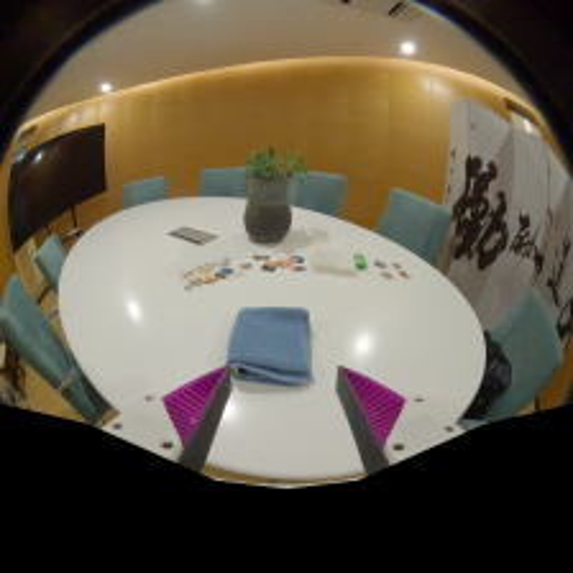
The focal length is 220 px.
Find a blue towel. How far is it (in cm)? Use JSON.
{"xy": [267, 344], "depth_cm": 45.3}
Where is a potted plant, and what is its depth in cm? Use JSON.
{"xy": [267, 213], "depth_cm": 83.7}
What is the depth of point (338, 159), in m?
2.499
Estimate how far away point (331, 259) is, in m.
0.783
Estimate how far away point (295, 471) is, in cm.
26.2
